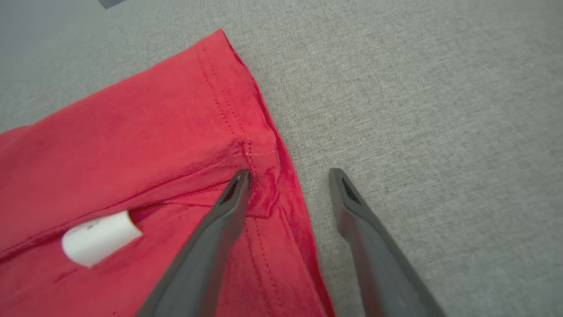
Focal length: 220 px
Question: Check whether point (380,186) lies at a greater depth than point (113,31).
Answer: no

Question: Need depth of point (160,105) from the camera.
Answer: ~115 millimeters

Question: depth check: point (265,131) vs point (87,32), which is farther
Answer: point (87,32)

